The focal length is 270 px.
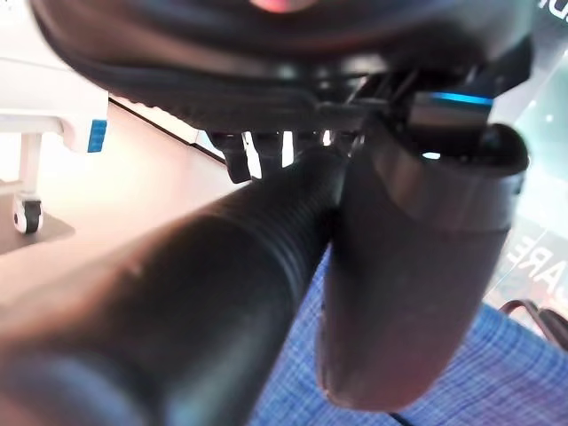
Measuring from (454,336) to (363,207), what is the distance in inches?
1.39

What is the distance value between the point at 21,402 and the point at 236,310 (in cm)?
3.5

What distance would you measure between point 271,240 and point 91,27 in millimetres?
52

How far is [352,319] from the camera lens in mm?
69

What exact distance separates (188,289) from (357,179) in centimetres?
4.5

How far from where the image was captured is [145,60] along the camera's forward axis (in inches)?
2.04

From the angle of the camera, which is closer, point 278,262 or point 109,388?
point 109,388

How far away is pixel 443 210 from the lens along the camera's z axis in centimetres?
5.3

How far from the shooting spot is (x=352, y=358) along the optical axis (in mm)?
68

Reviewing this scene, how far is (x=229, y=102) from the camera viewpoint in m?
0.063

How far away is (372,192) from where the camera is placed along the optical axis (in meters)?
0.062

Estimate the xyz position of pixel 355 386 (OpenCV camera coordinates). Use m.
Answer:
(0.015, 0.041, 0.068)

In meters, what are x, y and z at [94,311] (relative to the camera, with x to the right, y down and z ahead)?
(-0.035, 0.016, 0.047)

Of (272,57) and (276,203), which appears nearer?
(272,57)

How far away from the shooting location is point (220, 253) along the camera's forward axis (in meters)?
0.060

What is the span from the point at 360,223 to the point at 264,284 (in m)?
0.027

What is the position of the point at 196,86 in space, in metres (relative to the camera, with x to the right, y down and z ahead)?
(-0.021, -0.029, 0.058)

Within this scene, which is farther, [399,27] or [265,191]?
[265,191]

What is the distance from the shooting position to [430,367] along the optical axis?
0.210 ft

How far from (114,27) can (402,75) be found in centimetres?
5.4

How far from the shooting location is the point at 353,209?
0.068m
